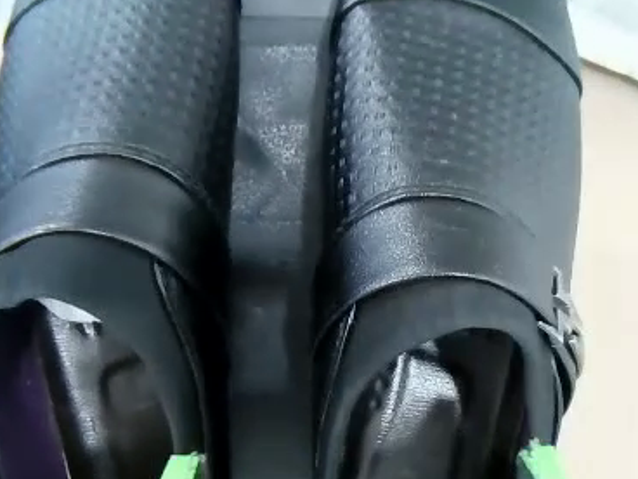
How much greater is the camera distance to pixel [66, 37] than to pixel [411, 287]? 42 mm
How far would I have to move to get from pixel [66, 37] to the black stand at [274, 224] in a straight line? 89 mm
farther from camera: the black stand at [274, 224] than pixel [390, 98]? Write 1 for yes and 0 for no. 1
Is it the case that pixel [630, 167] lies farther from the camera than pixel [149, 181]? Write 1 for yes and 0 for no. 1
Checking: how far is pixel [115, 136] from my camera right now? 158 mm
